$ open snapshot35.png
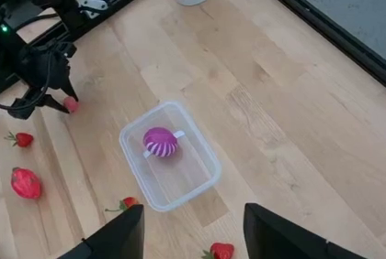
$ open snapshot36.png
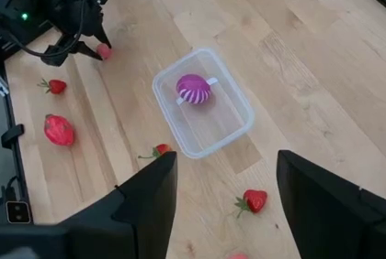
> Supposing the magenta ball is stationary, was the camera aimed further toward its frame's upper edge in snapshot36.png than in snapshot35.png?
no
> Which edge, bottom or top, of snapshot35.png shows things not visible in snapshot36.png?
top
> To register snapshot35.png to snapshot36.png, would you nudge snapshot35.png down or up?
up
